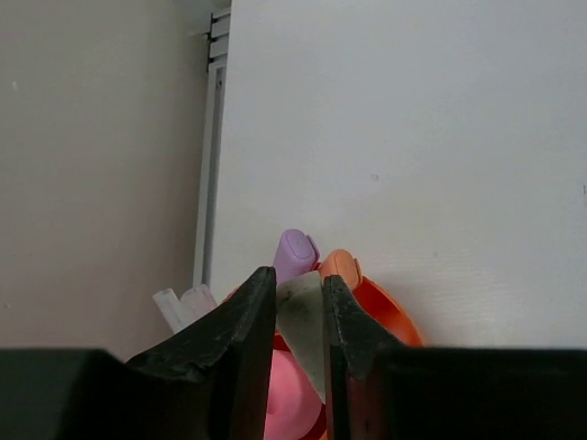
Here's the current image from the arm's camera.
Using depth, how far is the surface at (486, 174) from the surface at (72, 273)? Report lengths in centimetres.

~32.6 centimetres

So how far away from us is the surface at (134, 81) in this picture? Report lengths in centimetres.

~44.3 centimetres

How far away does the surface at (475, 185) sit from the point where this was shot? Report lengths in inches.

~13.0 inches

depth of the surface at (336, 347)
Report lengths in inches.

~3.3 inches

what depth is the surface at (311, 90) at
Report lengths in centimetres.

~42.5 centimetres

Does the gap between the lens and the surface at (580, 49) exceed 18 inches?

No

